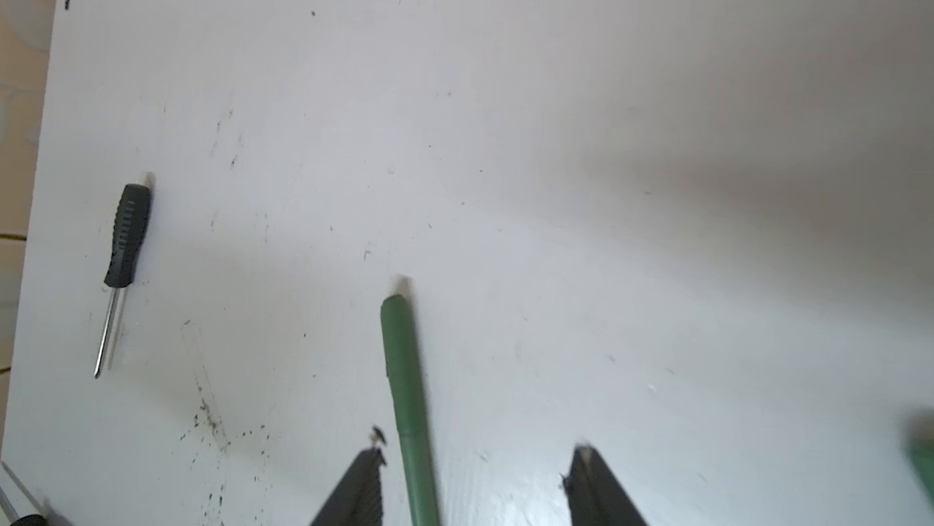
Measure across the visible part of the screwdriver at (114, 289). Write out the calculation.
True size ≈ 15.1 cm
Opposite edges: (94, 377), (139, 184)
Size in the image = √((139 − 94)² + (377 − 184)²) = 198 px
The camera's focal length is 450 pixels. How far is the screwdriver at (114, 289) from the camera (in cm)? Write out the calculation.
Distance from the camera = focal length × true size ÷ size in the image = 450 × 15.1 ÷ 198 = 34.3 cm
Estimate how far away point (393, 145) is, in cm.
23.2
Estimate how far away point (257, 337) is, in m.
0.272
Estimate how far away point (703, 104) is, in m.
0.165
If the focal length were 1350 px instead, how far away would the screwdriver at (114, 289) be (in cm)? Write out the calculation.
Distance from the camera = focal length × true size ÷ size in the image = 1350 × 15.1 ÷ 198 = 103.0 cm
